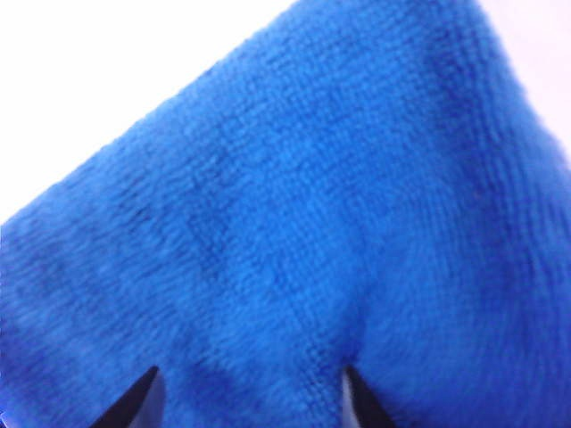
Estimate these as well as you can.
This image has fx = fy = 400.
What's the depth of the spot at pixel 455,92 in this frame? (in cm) 8.5 centimetres
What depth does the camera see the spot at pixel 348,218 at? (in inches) 3.8 inches
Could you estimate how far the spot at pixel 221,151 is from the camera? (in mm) 102 millimetres
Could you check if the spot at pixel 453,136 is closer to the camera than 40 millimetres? nope
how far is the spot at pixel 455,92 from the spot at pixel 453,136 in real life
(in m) 0.009 metres
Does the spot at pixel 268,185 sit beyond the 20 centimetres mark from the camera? nope
